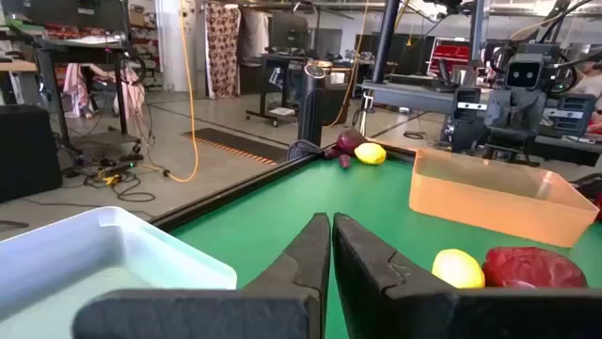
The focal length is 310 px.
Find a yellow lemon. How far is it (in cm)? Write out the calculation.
Pixel: (371, 153)
Edge pixels: (355, 153), (386, 153)
Apparent size = 386 - 355 = 31 px
Real size ≈ 7.2 cm
Depth = focal length * real size / apparent size = 310 * 7.2 / 31 = 72.0 cm
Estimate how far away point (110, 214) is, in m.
0.309
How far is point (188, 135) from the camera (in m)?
3.834
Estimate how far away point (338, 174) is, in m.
0.640
